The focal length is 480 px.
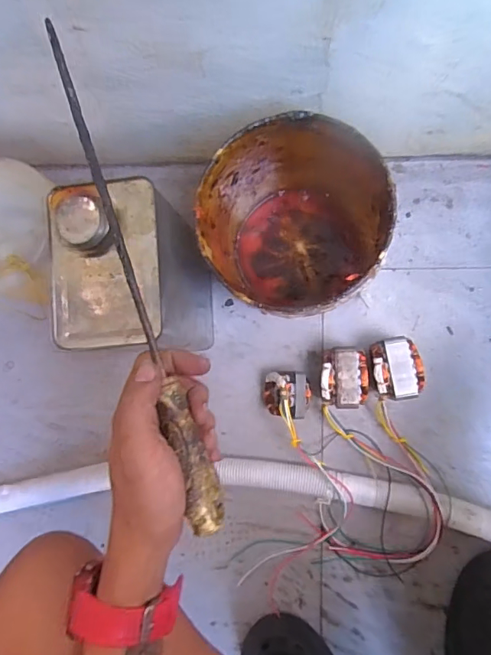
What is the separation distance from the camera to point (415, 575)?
619 mm

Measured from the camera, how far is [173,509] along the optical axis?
294mm

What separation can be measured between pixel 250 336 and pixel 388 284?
0.659ft

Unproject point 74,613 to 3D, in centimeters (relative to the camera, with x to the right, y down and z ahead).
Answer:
(-10.6, 17.7, 29.9)

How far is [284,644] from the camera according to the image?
591mm

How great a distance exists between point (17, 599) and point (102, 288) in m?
0.26

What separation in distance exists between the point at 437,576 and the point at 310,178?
21.19 inches

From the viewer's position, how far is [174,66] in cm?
47.0

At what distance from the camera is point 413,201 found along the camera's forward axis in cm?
65.4

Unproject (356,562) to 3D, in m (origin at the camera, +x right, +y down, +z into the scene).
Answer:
(0.146, 0.308, 0.632)

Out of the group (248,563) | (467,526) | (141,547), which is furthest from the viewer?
(248,563)

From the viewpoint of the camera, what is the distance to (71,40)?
0.43m

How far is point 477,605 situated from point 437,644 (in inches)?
3.69

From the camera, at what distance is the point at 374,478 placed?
0.62 metres

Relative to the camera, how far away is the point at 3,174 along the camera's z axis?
48.5 cm

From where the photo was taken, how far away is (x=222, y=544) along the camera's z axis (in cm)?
64.9

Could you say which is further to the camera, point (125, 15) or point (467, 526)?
point (467, 526)

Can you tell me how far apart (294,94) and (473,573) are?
0.60 m

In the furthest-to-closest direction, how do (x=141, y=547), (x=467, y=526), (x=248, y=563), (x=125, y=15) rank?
(x=248, y=563) → (x=467, y=526) → (x=125, y=15) → (x=141, y=547)

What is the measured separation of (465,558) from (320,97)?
0.58 m

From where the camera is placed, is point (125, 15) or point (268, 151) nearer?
point (125, 15)

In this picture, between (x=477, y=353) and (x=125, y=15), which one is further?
(x=477, y=353)

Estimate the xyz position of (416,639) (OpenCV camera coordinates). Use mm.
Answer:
(219, 400, 618)
